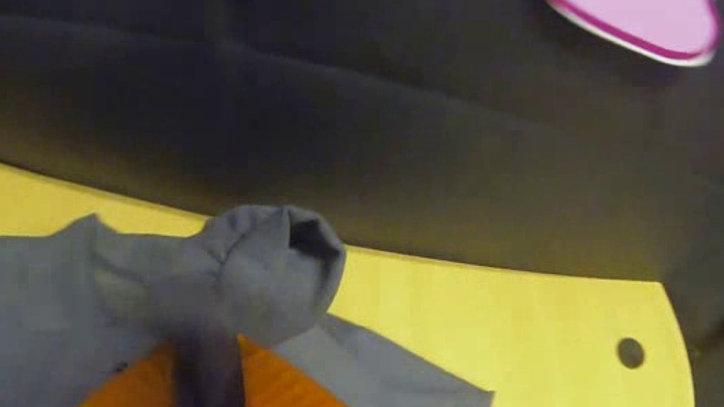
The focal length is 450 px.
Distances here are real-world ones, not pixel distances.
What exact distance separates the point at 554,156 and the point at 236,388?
31.9 centimetres

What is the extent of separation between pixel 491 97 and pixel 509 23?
64 mm

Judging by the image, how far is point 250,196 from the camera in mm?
406

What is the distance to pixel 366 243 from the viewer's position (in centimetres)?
47.6

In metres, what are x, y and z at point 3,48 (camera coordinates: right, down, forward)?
(-0.274, -0.138, 0.239)

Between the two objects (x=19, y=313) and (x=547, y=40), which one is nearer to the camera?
(x=547, y=40)

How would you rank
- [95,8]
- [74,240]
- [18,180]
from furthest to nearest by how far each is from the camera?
[18,180], [74,240], [95,8]

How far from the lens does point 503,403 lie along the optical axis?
1.229ft

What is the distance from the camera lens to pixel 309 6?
23.3cm

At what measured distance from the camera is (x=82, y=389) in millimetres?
264

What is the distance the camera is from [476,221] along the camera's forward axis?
0.429 metres

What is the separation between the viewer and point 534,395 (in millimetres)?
389

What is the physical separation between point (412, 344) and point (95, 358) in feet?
0.934

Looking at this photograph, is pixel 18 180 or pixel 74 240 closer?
pixel 74 240

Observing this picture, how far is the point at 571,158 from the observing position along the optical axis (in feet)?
1.133

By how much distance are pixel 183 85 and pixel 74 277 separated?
0.233m

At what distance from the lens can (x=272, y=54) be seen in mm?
263

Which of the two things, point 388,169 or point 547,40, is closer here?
point 547,40

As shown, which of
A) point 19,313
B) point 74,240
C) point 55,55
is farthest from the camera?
point 74,240

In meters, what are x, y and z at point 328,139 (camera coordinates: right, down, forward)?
(-0.025, -0.055, 0.332)

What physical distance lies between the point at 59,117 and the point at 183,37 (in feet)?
0.563

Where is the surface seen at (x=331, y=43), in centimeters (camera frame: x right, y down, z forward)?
(-1.5, -11.1, 25.6)

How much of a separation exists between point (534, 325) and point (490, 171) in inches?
9.20
